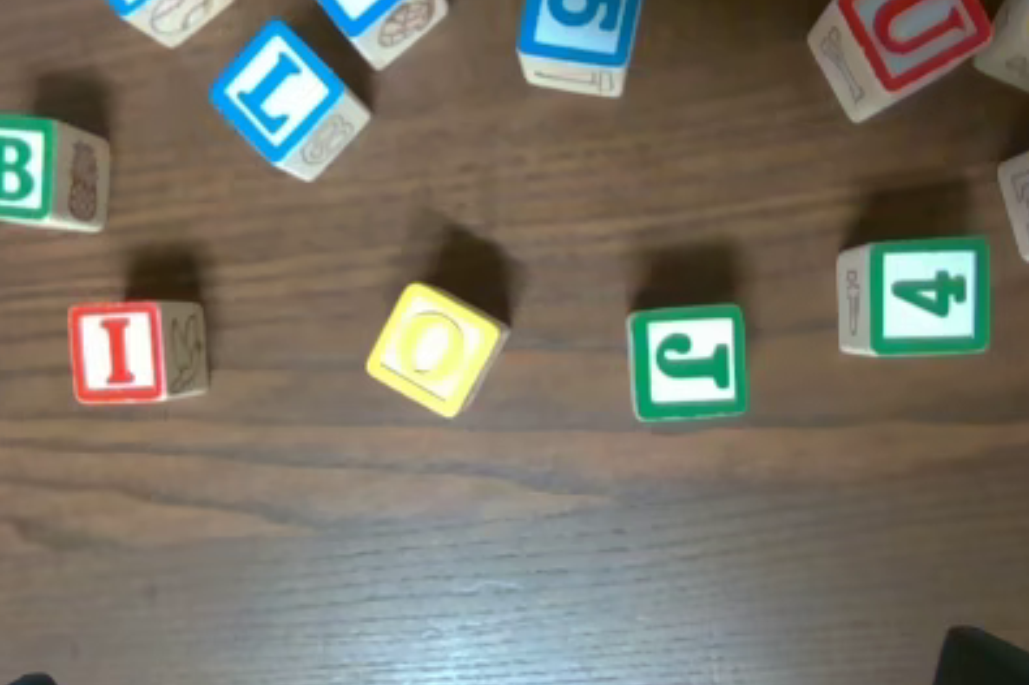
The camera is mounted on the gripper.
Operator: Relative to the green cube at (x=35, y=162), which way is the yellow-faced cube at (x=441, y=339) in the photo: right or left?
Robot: right
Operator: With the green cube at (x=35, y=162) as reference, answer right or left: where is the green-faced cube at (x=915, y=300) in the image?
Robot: right
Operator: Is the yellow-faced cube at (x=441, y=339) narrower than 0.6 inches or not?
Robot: no
